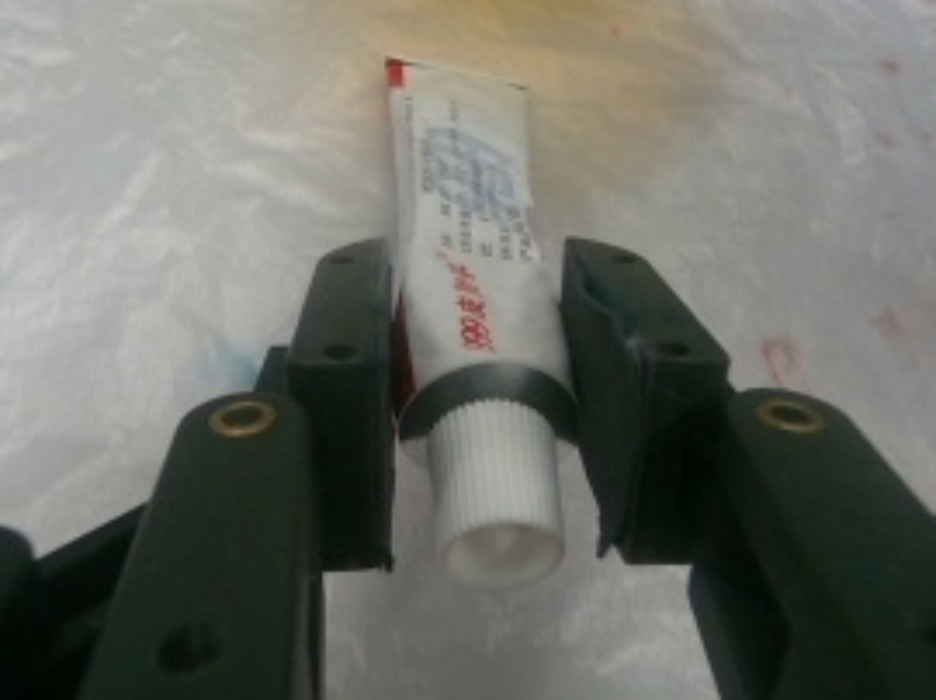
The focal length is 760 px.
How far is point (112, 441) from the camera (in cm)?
13.0
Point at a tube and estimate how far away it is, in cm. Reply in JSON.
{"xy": [483, 396], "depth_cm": 9.4}
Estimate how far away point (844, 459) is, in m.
0.069
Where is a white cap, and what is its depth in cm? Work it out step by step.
Location: (490, 445)
Edges: (486, 404), (504, 583)
Size in the image = √((504 - 486)² + (583 - 404)²) = 180 px
True size ≈ 2.2 cm
Depth = focal length · true size / size in the image = 760 · 2.2 / 180 = 9.3 cm
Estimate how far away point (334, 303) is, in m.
0.092
